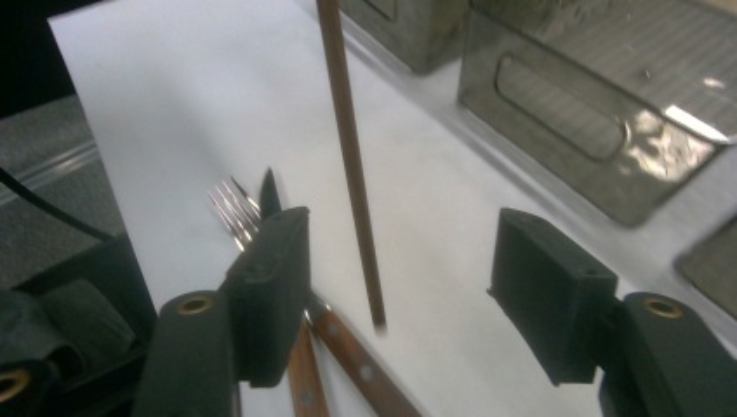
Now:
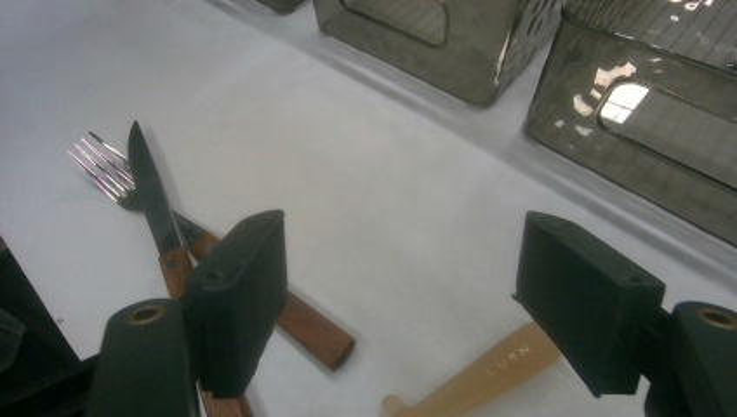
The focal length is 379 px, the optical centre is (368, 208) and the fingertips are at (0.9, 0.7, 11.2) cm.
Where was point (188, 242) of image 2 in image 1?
[313, 321]
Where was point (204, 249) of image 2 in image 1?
[327, 330]
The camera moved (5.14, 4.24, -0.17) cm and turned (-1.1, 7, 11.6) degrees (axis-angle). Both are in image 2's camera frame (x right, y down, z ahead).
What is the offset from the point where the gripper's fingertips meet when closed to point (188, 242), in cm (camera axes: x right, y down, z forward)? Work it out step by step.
In image 1: (313, 321)
Lens distortion: small
With the camera's turn undone = (313, 321) rotated by (1.1, -7, -11.6) degrees = (289, 329)
Shift in x = 289 - 188 = 101 px
Pixels from centre = 289 - 368 = -79 px
Depth = (focal length * move right - pixels from centre * move ahead) / shift = (379 * 5.14 - (-79) * (-0.17)) / 101 = (1948.06 - 13.43) / 101 = 1934.63 / 101 = 19.2 cm
Right of the camera = (x - centre x) * depth / focal length = (188 - 368) * 19.2 / 379 = -9.1 cm
Down from the camera = (y - centre y) * depth / focal length = (242 - 208) * 19.2 / 379 = 1.7 cm
From the fingertips = (right, down, depth) - fingertips = (-9.1, 1.7, 19.2) - (0.9, 0.7, 11.2) = (-10.0, 1.0, 8.0) cm
Between the fingers? no
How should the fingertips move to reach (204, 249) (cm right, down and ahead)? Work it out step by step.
In image 1: (327, 330)
Lens distortion: small
With the camera's turn undone = (327, 330) rotated by (1.1, -7, -11.6) degrees = (305, 335)
Shift in x = 305 - 204 = 101 px
Pixels from centre = 305 - 368 = -63 px
Depth = (focal length * move right - pixels from centre * move ahead) / shift = (379 * 5.14 - (-63) * (-0.17)) / 101 = (1948.06 - 10.71) / 101 = 1937.35 / 101 = 19.2 cm
Right of the camera = (x - centre x) * depth / focal length = (204 - 368) * 19.2 / 379 = -8.3 cm
Down from the camera = (y - centre y) * depth / focal length = (249 - 208) * 19.2 / 379 = 2.1 cm
From the fingertips = (right, down, depth) - fingertips = (-8.3, 2.1, 19.2) - (0.9, 0.7, 11.2) = (-9.2, 1.4, 8.0) cm
Between the fingers? no
